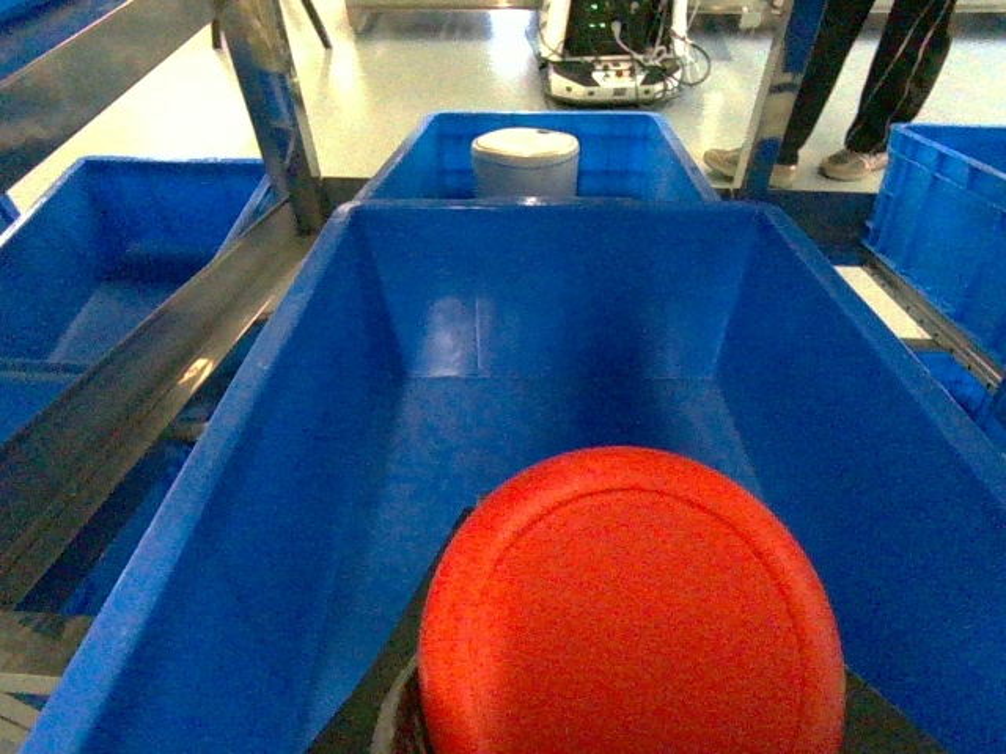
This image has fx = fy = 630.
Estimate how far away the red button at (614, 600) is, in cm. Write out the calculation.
Physical span: about 4.1 cm
Opposite edges: (426, 600), (827, 600)
Span in pixels = 827 - 426 = 401 px
Depth = focal length * physical span / span in pixels = 630 * 4.1 / 401 = 6.4 cm
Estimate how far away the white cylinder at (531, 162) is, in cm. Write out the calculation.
Physical span: about 14.1 cm
Opposite edges: (472, 161), (577, 164)
Span in pixels = sqrt((577 - 472)^2 + (164 - 161)^2) = 105 px
Depth = focal length * physical span / span in pixels = 630 * 14.1 / 105 = 84.6 cm
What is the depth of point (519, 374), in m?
0.605
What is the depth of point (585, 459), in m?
0.068
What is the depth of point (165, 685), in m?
0.221
